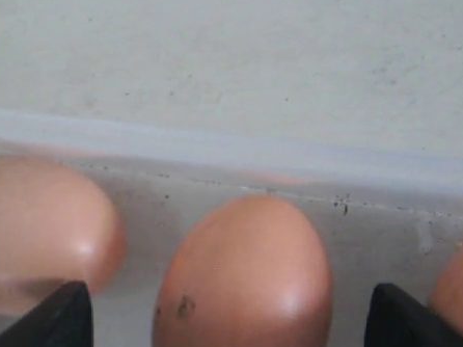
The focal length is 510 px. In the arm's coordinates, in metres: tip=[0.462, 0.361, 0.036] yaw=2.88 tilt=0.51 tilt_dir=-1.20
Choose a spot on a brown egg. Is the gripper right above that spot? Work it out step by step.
Brown egg: pixel (241, 323)
Spot straight below the gripper: (233, 316)
Gap right in the picture ≈ 0.006 m
Gap up in the picture ≈ 0.002 m
Picture right, in the arm's axes = (cos(yaw), sin(yaw)) = (cos(2.88), sin(2.88)) = (-0.966, 0.259)
Picture up, in the arm's axes = (-sin(yaw), cos(yaw)) = (-0.259, -0.966)
Move = gap right × picture right + gap up × picture up = 0.006 × (-0.966, 0.259) + 0.002 × (-0.259, -0.966) = (-0.006, 0.000) m
New position = tip + move = (0.462, 0.361) + (-0.006, 0.000) = (0.456, 0.361) m
Length of the move = √((-0.006)² + 0.000²) = 0.006 m
Lined up (within 0.02 m)? 0.006 < 0.02, so yes
